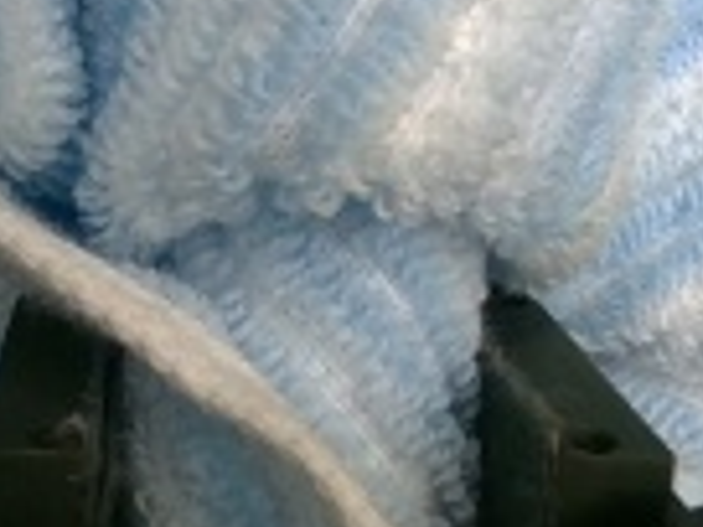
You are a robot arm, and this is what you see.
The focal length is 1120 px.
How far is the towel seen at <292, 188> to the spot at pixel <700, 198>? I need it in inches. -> 1.6 inches
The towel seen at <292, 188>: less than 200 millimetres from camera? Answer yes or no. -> yes
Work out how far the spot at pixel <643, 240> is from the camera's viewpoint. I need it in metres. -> 0.109 metres
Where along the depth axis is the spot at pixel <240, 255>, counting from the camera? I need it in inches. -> 3.6 inches
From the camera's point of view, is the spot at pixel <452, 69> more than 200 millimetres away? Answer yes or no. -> no
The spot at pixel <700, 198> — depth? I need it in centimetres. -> 10.9 centimetres
